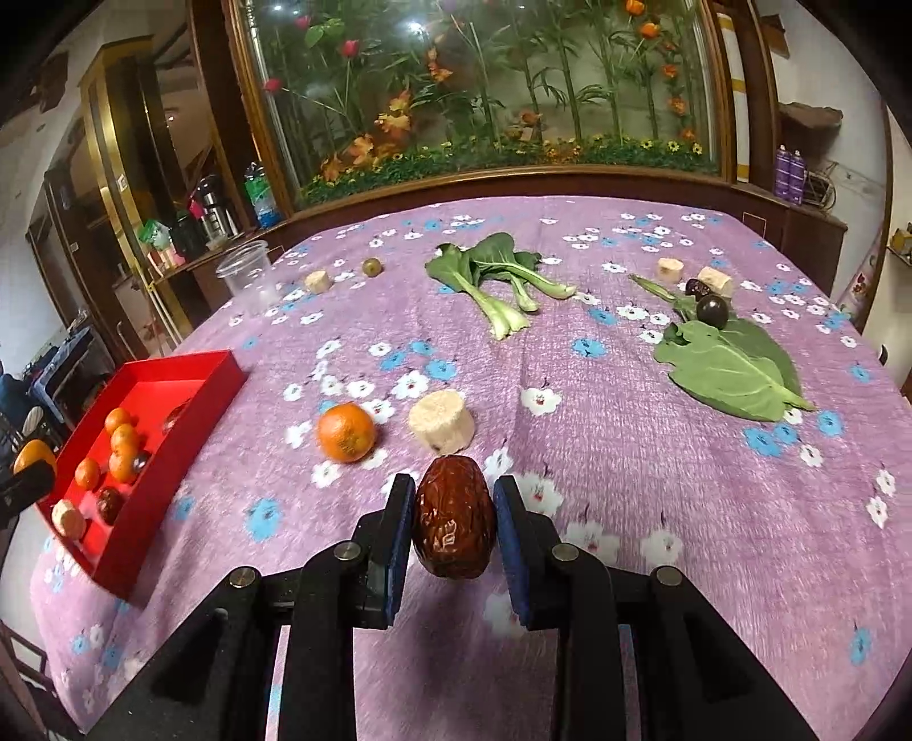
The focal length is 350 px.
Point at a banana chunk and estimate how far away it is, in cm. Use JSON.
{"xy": [442, 428], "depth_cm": 17.2}
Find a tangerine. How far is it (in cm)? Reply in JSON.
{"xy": [346, 431], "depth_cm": 18.1}
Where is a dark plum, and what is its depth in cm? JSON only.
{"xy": [712, 310], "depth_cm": 21.0}
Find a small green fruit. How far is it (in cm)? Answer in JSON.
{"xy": [372, 266], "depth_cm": 39.6}
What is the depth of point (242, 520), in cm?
17.4
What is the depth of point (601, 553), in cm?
13.0
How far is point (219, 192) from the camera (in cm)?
130.8
